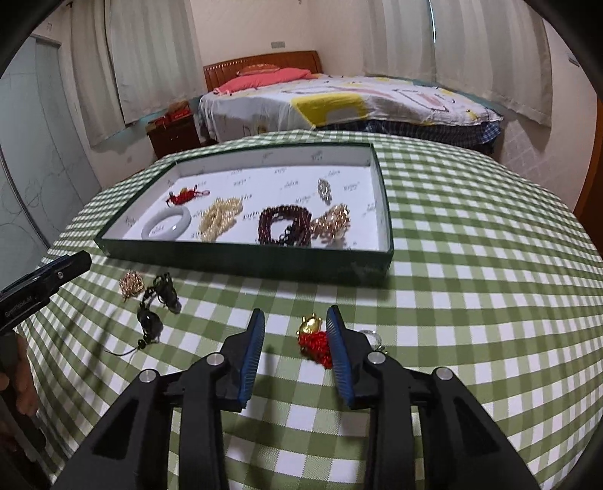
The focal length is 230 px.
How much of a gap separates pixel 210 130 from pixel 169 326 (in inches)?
76.08

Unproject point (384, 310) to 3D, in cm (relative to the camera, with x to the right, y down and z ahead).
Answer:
(6.1, 3.5, 14.5)

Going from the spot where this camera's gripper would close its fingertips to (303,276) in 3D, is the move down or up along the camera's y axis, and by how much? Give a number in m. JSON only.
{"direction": "up", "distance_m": 0.023}

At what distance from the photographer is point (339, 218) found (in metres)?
0.182

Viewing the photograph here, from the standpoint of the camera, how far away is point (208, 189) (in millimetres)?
303

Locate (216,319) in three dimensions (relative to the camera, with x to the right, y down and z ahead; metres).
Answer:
(-0.056, 0.044, 0.157)

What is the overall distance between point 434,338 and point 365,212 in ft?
0.449

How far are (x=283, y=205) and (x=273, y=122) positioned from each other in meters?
0.480

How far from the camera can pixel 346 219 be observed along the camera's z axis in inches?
7.99

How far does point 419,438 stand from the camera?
82 millimetres

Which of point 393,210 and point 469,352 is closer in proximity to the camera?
point 469,352

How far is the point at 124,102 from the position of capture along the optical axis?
1.367 meters

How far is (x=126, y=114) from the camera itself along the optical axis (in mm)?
1453

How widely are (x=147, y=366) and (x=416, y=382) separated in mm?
170

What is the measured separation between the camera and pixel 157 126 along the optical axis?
5.108 ft

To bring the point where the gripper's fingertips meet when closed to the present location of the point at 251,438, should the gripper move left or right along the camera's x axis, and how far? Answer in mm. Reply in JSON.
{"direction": "left", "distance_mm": 24}

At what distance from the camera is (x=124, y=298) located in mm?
182

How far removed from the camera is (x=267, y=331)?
0.482 ft

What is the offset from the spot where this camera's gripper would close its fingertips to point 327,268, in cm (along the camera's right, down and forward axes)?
(2.1, -3.0, 2.6)

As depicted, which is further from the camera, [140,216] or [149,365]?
[140,216]

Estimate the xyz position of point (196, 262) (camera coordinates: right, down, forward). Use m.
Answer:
(-0.083, 0.004, 0.185)

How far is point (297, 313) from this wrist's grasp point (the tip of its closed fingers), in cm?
2.4

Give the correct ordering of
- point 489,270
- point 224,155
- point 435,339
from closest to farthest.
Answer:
point 435,339 → point 489,270 → point 224,155

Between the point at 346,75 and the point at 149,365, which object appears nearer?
the point at 149,365

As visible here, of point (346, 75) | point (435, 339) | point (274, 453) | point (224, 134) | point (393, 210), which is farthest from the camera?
point (346, 75)

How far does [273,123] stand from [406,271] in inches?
23.41

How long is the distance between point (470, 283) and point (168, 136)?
230.3 cm
